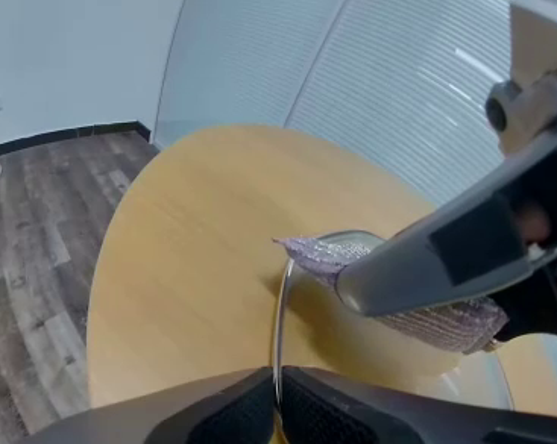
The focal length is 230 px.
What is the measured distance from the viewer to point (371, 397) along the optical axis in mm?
65

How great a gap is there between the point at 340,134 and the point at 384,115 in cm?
18.3

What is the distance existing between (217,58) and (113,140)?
3.402 feet

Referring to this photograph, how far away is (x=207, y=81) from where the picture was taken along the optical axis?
120.4 cm

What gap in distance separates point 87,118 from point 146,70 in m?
0.557

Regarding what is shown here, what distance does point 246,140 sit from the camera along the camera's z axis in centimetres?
37.0

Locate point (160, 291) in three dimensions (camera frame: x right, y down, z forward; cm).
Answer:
(-6.7, 3.8, 11.6)

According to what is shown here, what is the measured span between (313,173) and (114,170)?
1.419m

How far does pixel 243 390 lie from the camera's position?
0.244ft

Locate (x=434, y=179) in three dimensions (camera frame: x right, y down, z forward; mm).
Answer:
(554, -166, 738)

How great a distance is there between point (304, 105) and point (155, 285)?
1.003 metres

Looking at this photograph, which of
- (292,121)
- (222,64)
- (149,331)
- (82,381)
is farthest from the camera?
(222,64)

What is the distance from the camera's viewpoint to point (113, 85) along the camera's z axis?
4.281 feet

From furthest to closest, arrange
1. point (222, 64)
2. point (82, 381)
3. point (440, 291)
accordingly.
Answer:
point (222, 64), point (82, 381), point (440, 291)

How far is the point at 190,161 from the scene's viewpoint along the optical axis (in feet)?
0.802

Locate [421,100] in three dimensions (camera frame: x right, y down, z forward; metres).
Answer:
(0.486, -0.432, 0.694)

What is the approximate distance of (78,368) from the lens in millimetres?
482

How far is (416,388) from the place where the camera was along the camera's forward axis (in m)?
0.132

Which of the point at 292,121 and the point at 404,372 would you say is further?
the point at 292,121

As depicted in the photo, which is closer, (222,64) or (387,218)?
(387,218)

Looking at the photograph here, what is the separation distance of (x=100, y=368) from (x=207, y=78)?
1.472 m

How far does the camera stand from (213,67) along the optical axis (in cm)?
115.4
